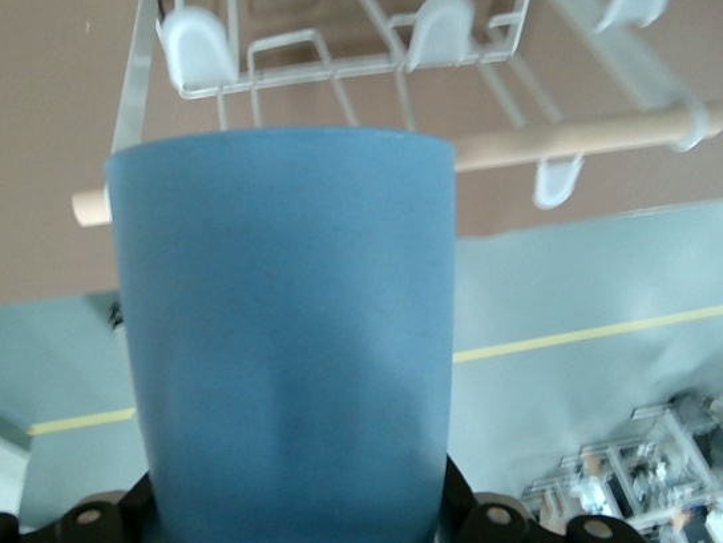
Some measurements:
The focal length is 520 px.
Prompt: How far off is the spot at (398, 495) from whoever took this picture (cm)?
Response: 10.0

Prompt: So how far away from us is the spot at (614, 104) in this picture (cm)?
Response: 42.5

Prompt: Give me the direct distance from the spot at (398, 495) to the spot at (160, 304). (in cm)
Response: 5.7

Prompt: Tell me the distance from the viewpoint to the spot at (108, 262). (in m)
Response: 0.458

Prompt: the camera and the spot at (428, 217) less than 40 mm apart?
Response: nope

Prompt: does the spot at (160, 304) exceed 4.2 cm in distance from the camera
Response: yep

